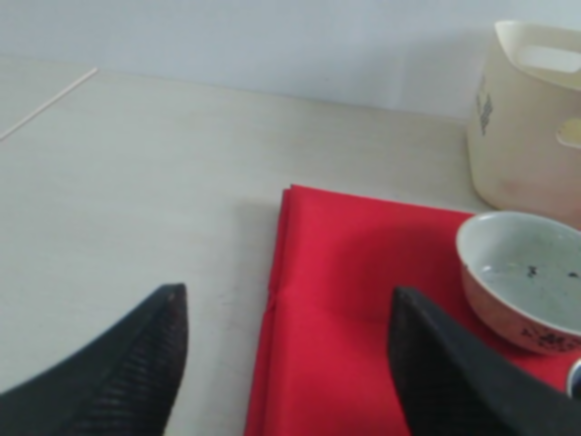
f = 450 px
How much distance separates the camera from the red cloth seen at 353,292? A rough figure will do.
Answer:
344 mm
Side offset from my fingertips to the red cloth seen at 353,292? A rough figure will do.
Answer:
48 mm right
